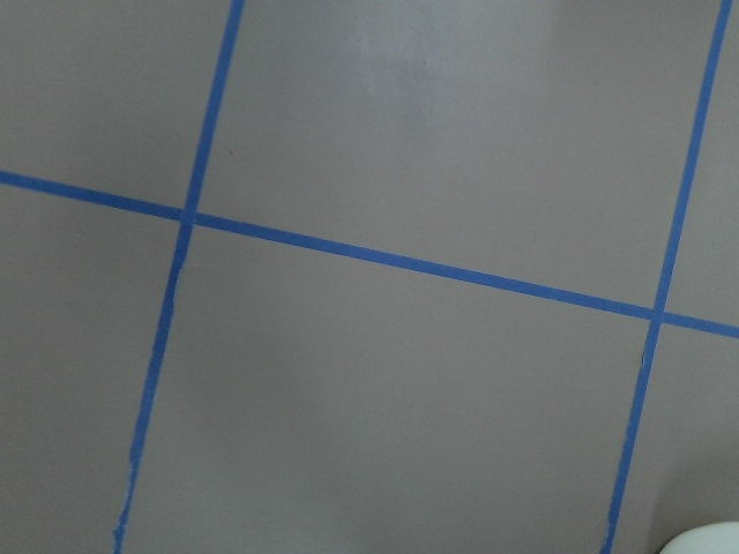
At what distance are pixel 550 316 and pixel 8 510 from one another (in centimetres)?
46.2

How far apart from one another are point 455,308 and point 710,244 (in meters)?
0.232

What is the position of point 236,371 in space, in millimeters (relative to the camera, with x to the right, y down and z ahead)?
(-108, 77, 429)

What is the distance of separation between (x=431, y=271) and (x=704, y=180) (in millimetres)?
252

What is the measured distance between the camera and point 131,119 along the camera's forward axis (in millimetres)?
417

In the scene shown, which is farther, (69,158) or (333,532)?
(333,532)

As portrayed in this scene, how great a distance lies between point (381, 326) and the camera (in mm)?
439

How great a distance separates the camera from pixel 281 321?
1.416 feet

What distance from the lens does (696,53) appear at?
45.6 centimetres

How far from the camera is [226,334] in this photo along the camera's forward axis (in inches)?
16.85

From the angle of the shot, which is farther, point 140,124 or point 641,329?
point 641,329

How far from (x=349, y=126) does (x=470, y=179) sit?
0.109 meters

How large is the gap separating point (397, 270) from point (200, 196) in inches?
6.63

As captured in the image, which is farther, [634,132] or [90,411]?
[634,132]

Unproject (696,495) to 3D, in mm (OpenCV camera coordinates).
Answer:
(287, 194, 468)

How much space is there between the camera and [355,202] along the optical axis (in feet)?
1.425

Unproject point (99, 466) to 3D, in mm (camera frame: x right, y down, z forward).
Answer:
(-214, 152, 422)

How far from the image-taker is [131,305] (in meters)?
0.421

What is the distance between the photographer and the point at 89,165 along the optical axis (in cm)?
41.5

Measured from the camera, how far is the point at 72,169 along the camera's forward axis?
0.414 meters

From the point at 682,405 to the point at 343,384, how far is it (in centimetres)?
29.7
